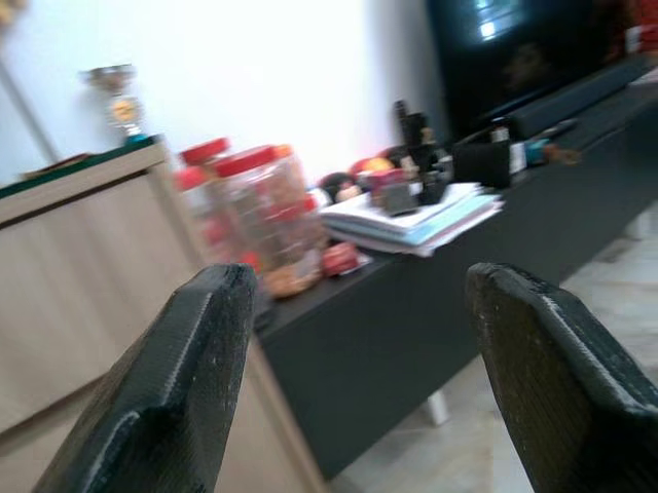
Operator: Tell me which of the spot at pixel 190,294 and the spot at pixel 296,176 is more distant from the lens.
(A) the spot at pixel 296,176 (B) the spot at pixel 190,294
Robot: A
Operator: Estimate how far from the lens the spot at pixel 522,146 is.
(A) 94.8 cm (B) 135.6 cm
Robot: A
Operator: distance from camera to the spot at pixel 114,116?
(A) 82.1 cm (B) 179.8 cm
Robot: A
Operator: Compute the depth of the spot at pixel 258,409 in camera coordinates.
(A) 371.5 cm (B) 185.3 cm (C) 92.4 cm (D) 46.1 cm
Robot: D
